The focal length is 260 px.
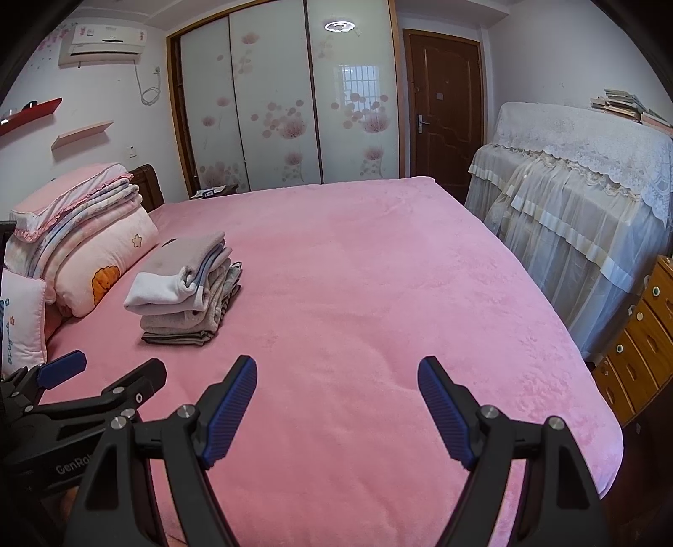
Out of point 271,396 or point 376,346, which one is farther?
point 376,346

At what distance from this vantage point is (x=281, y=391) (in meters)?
0.403

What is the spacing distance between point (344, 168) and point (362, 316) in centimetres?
191.4

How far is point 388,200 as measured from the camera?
45.31 inches

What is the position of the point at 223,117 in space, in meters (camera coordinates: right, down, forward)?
(-1.035, -1.576, 1.804)

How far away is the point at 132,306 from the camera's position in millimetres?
457

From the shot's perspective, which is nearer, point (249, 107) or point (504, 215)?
point (504, 215)

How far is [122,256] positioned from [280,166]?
1.671m

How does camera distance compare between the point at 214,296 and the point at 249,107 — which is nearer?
the point at 214,296

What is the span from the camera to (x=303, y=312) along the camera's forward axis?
0.567m

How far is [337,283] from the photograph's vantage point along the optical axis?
2.106ft

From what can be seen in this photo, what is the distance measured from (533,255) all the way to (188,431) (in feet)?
4.701

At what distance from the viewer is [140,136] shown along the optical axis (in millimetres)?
1351

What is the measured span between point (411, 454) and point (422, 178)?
1567 mm

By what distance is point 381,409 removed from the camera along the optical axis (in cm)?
36.2

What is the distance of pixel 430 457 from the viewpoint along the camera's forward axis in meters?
0.287

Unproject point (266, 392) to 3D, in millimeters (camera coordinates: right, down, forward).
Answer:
(-120, 174, 403)
